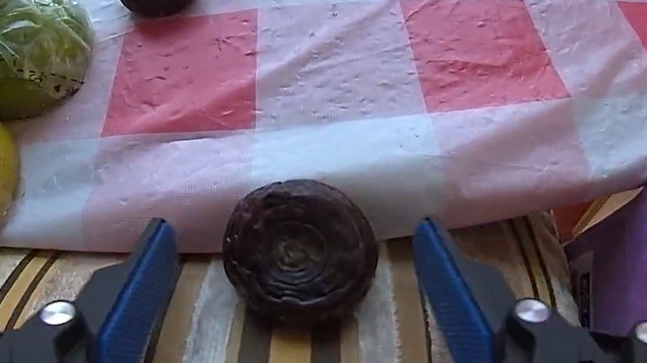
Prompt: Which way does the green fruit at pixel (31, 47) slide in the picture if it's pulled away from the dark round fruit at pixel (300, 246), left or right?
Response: Left.

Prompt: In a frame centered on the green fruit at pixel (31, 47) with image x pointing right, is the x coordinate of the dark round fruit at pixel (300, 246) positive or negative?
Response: Positive.

